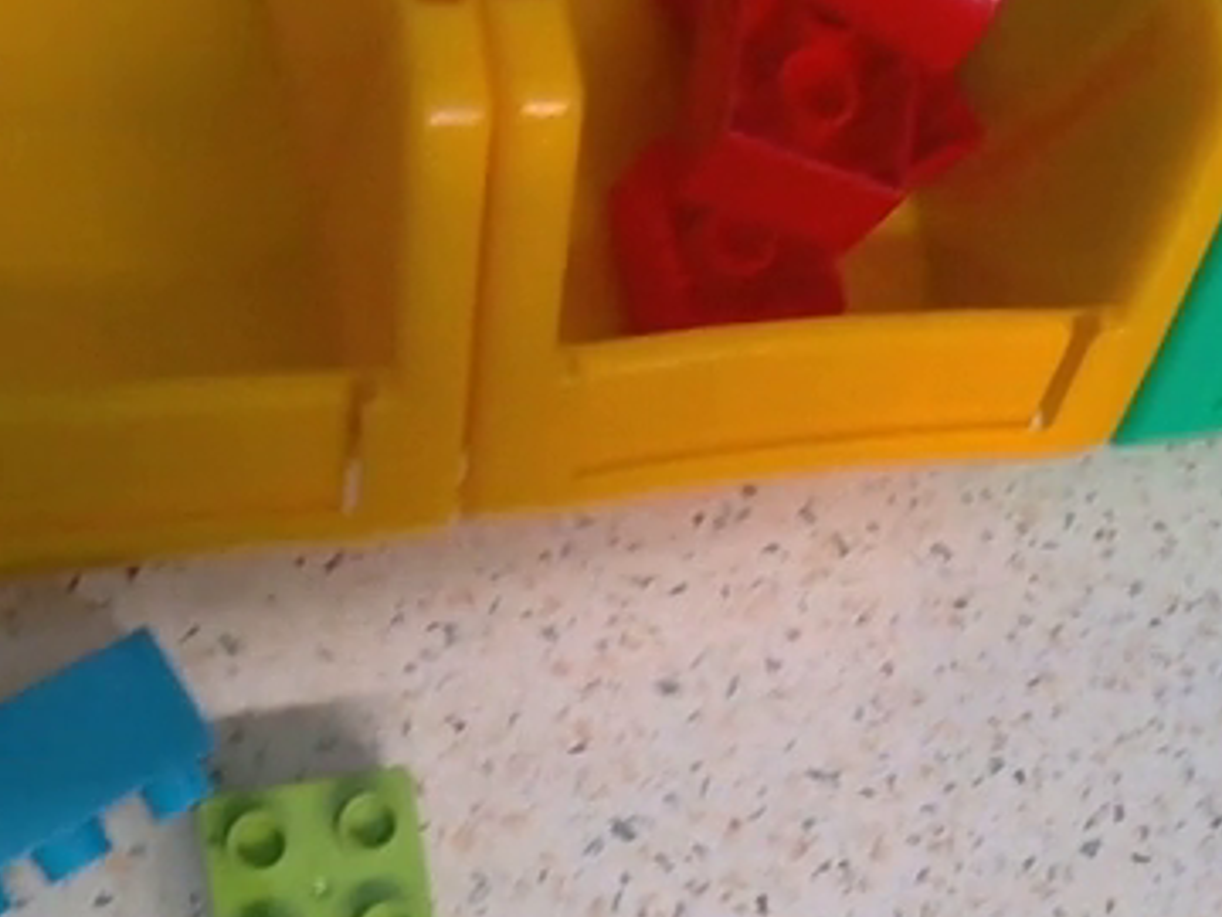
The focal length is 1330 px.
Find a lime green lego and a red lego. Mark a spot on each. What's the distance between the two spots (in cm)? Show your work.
Lime green lego: at (317, 867), depth ≈ 19.5 cm
Red lego: at (697, 266), depth ≈ 21.9 cm
Difference across the image ≈ 11.2 cm
Depth difference = 21.9 - 19.5 = 2.4 cm
Total distance = sqrt(difference across the image^2 + depth difference^2) = sqrt(11.2^2 + 2.4^2) = 11.5 cm
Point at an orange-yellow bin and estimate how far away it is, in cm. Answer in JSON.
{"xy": [1020, 293], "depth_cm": 23.7}
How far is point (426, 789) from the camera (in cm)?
22.0
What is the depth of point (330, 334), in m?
0.217
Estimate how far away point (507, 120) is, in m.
0.156
